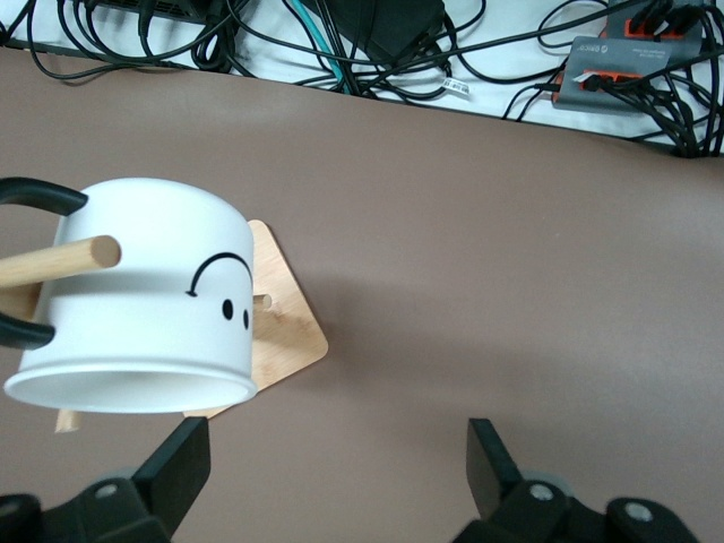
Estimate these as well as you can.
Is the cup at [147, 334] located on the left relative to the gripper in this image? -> yes
